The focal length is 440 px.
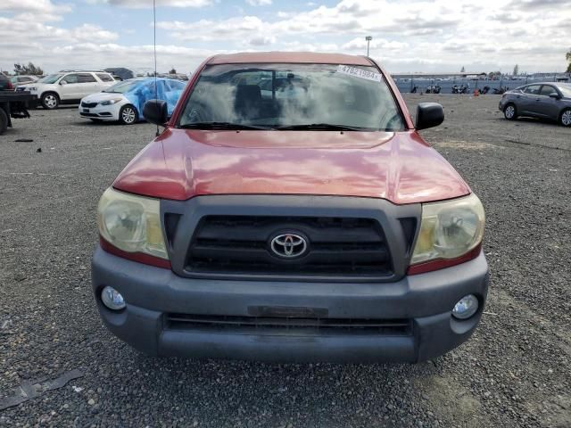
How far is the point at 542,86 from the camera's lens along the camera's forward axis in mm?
16078

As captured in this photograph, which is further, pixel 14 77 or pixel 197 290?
pixel 14 77

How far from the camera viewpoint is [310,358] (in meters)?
1.96

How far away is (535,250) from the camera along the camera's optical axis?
424 cm

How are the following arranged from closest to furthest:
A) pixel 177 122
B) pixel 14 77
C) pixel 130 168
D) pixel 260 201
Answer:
pixel 260 201 → pixel 130 168 → pixel 177 122 → pixel 14 77

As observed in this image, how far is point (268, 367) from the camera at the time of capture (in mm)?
2543

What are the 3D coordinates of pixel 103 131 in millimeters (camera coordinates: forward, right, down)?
(13117, -5385, -2436)

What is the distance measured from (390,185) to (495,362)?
1361 millimetres

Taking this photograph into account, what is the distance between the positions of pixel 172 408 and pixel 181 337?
1.67ft

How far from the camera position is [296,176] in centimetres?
208

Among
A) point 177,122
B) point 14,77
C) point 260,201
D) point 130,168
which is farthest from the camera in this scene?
point 14,77

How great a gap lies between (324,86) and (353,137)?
2.57 feet

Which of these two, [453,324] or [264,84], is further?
[264,84]

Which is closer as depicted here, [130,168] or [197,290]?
[197,290]

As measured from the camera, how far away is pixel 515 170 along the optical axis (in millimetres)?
7941

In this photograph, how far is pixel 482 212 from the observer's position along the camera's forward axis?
2.11 m

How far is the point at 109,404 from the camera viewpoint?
224cm

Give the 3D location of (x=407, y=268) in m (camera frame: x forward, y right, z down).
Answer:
(1.95, 0.53, 0.24)

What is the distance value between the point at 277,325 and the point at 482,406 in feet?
3.84

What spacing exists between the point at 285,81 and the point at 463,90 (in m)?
56.8

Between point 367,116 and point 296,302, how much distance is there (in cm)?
174

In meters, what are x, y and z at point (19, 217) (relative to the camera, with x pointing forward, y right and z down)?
(5.20, -3.12, 0.04)

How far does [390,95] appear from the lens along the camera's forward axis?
133 inches
